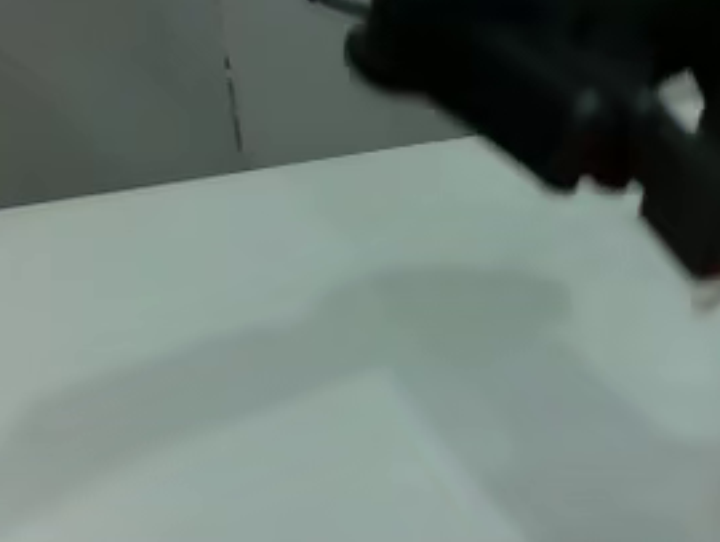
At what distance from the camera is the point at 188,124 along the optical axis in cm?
157.0

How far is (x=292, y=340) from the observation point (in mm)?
608

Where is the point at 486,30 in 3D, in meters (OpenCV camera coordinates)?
(0.025, -0.047, 0.316)

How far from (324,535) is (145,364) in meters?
0.140

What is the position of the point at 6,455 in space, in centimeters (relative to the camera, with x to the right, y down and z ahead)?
(-11.9, 6.2, 54.6)

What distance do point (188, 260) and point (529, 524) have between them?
0.248m

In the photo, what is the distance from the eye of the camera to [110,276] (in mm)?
673

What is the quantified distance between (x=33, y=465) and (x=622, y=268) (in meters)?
0.248

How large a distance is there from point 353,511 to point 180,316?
6.40 inches

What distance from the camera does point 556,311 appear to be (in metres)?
0.615

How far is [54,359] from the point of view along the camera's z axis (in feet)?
1.995

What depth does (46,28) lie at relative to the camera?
151.1 centimetres

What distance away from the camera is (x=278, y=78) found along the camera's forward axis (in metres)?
1.562

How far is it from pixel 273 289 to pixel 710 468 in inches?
8.43

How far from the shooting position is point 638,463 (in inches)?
20.04

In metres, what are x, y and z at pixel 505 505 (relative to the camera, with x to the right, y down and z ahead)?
(0.045, 0.072, 0.493)

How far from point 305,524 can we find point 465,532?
50 millimetres

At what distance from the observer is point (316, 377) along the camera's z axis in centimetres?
57.9
